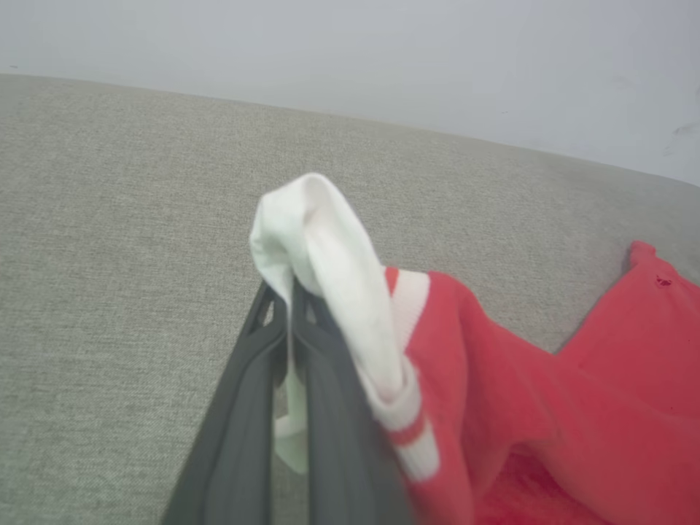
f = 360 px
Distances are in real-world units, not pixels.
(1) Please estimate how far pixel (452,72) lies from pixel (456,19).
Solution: About 7.2 centimeters
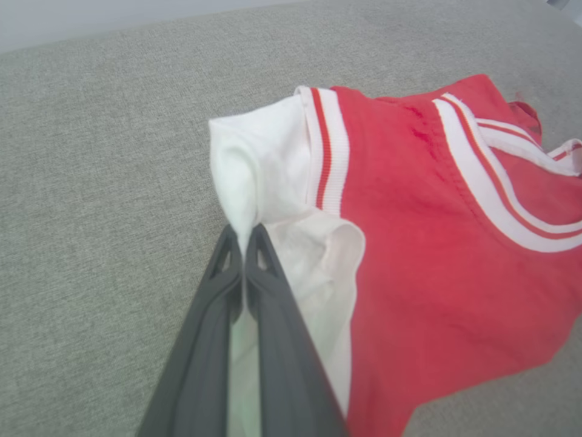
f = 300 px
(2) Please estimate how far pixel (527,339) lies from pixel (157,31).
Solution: About 35.8 centimeters
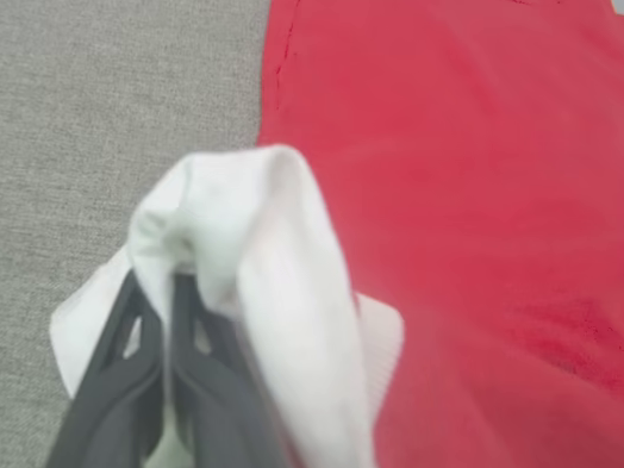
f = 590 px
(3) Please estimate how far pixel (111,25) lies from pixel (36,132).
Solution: About 8.7 centimeters
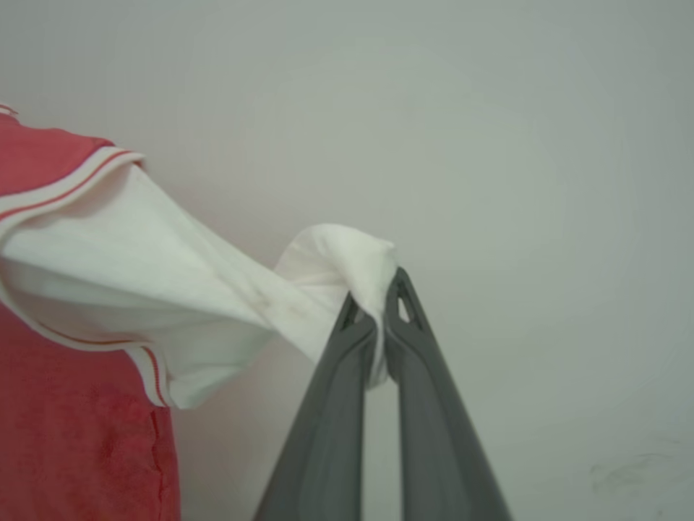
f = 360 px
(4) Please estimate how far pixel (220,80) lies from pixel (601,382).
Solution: About 44.3 centimeters
